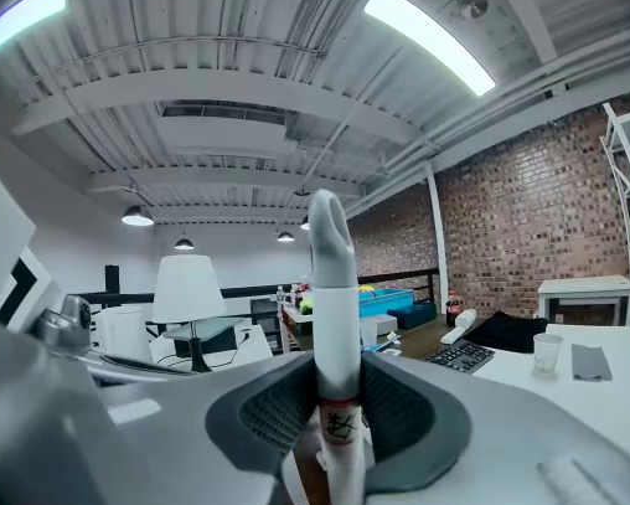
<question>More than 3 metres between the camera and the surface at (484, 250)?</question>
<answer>no</answer>
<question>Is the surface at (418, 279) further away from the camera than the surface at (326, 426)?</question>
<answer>yes</answer>
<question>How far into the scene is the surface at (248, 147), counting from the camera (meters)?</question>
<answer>2.16 metres</answer>
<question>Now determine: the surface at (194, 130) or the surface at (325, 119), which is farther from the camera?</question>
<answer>the surface at (325, 119)</answer>
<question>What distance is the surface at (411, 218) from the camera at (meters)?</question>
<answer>2.79 metres</answer>
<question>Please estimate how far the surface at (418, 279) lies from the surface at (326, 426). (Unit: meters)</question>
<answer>3.00 metres</answer>
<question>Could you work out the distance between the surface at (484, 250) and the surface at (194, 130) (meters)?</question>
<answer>3.58 metres</answer>
